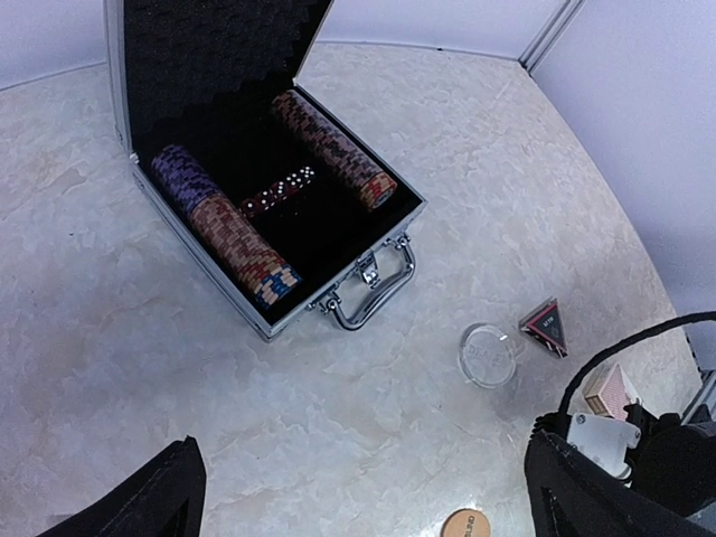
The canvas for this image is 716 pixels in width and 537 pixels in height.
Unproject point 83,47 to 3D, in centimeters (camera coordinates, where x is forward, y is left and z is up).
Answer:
(37.2, 36.1, 29.0)

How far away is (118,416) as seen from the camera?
24.9cm

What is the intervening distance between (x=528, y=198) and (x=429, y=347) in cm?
27.1

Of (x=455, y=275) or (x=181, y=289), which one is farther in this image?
(x=455, y=275)

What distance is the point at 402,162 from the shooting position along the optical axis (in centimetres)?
44.6

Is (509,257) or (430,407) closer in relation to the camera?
(430,407)

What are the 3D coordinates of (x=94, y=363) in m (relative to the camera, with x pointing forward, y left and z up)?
(0.259, 0.210, -0.074)

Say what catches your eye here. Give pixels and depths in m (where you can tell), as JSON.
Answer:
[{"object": "clear disc", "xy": [489, 354]}, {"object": "handle", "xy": [369, 300], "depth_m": 0.348}]

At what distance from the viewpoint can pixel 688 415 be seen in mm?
424

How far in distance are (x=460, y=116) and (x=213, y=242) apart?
397mm

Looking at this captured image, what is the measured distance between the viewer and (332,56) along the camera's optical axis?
1.655 ft

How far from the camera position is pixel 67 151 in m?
0.325

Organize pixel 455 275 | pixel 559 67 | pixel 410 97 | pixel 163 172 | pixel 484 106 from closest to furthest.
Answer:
pixel 163 172 < pixel 455 275 < pixel 410 97 < pixel 484 106 < pixel 559 67

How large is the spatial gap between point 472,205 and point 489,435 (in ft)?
0.850

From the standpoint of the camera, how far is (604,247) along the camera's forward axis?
505 mm

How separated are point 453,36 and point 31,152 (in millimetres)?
673

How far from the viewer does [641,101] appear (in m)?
0.541

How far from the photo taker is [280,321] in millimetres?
290
